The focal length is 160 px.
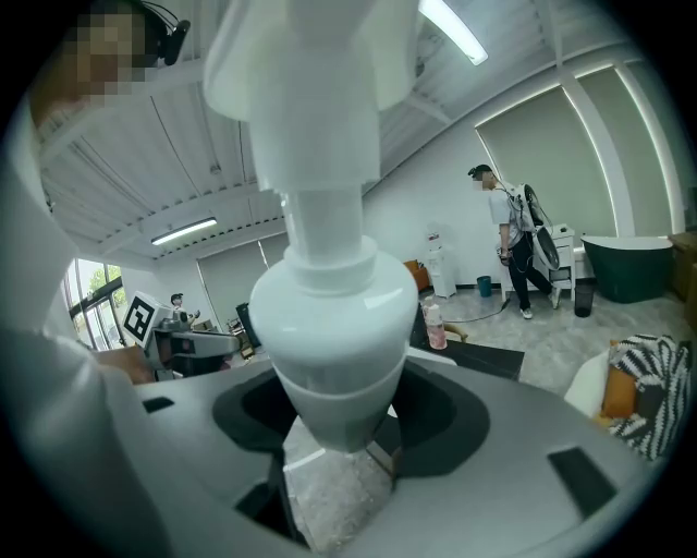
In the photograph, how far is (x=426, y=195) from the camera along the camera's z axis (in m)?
2.702

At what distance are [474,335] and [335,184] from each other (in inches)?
82.85

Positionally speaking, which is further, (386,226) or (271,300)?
(386,226)

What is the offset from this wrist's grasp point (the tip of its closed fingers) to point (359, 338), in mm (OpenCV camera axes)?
(10, -39, -70)

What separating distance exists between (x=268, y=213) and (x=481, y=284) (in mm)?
4479

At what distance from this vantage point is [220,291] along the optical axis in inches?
140.20

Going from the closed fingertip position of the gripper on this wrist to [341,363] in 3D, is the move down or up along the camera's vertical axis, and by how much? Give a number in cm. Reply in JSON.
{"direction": "up", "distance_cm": 3.3}

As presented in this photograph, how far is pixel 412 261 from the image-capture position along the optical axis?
3.477 m

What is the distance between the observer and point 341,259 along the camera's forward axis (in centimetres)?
3.9

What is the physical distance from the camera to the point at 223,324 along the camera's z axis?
352.9 cm

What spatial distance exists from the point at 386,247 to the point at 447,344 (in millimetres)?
3696

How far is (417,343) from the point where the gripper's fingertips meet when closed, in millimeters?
673

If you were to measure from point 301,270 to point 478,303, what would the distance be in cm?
274.4

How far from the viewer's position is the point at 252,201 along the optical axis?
2.720 m

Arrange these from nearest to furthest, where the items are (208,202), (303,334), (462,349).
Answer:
(303,334) < (462,349) < (208,202)

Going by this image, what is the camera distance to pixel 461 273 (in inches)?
102.09

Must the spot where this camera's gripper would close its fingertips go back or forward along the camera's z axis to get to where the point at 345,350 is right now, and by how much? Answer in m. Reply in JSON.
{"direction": "back", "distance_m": 0.071}

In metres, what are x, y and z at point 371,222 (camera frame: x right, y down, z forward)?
(0.633, -1.432, 4.188)

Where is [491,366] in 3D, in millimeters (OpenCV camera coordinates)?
(442, 276, 371)

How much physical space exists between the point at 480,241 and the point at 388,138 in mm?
2227

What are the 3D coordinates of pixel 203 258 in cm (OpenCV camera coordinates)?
(-369.0, -46.6, 337.8)

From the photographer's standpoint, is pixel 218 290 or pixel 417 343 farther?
pixel 218 290

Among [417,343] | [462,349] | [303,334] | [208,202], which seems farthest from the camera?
[208,202]

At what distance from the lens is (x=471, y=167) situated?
1.886m

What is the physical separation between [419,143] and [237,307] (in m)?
4.914

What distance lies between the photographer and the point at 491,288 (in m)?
2.173

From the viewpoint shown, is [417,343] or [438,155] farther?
[438,155]
